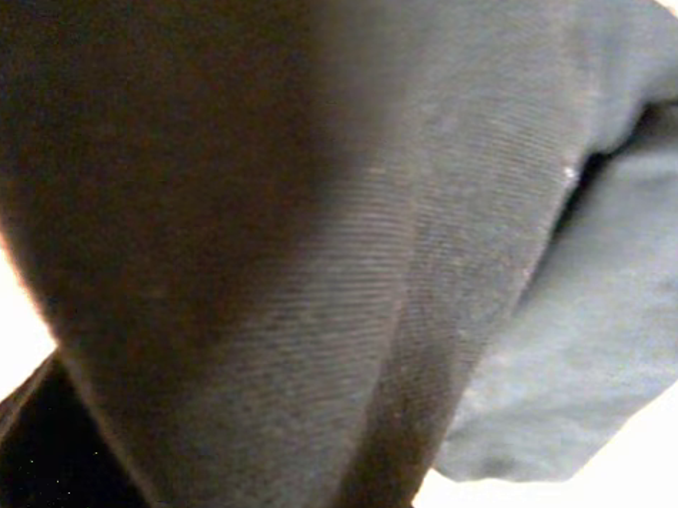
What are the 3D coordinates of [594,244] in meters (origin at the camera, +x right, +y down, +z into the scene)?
(0.100, -0.004, 0.188)

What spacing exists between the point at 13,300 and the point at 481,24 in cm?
19.0

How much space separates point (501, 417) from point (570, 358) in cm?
4.6

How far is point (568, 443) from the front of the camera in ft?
0.814

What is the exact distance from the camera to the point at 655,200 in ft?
0.587

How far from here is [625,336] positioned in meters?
0.211

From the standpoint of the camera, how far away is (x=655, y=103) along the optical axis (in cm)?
16.5

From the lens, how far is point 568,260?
0.191 meters

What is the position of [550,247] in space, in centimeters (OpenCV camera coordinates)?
(8.4, -0.3, 19.0)

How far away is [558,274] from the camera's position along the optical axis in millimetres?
194

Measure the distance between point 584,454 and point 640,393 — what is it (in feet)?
0.156

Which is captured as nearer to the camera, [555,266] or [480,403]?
[555,266]

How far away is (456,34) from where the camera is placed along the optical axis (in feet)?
0.431

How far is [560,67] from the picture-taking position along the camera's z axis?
14.8 cm

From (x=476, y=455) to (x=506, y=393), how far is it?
50mm

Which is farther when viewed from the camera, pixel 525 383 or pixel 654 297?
pixel 525 383

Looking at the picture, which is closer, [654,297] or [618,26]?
[618,26]

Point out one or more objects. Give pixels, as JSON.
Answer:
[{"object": "shirt", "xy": [283, 256]}]
